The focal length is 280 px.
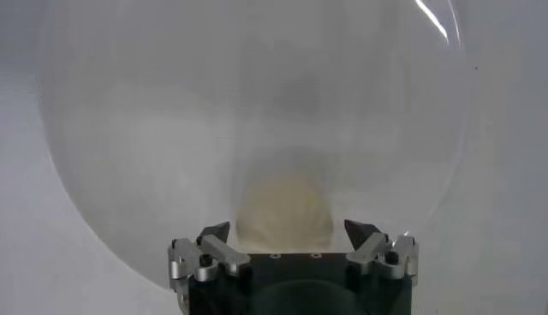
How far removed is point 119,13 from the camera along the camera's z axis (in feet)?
0.60

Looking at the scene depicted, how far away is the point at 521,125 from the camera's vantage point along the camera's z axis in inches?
10.58

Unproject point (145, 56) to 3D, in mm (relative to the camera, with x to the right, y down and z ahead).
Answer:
(-91, -74, 194)

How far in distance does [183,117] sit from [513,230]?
1.134ft

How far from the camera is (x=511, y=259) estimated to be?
0.989 feet

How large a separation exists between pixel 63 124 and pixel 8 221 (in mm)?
90

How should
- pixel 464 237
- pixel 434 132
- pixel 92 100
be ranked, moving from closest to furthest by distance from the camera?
pixel 92 100 < pixel 434 132 < pixel 464 237

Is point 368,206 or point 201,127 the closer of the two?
point 201,127

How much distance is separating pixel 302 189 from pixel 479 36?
20.5cm

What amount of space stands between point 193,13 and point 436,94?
0.20 meters

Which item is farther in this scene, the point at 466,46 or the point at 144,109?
the point at 466,46

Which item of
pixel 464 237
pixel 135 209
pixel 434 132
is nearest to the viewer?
pixel 135 209

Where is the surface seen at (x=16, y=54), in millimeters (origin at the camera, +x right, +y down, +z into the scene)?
(-175, -73, 189)

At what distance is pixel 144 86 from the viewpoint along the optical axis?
7.80 inches

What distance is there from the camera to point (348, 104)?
0.23 meters

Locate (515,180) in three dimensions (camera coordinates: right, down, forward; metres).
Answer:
(0.241, 0.017, 0.281)

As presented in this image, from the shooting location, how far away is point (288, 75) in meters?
0.22

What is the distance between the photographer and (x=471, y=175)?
271 millimetres

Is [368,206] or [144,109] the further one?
[368,206]

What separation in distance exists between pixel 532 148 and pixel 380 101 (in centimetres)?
17.6

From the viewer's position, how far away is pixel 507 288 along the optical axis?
309 mm

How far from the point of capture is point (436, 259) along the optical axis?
284 millimetres

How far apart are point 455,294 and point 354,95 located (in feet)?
0.80
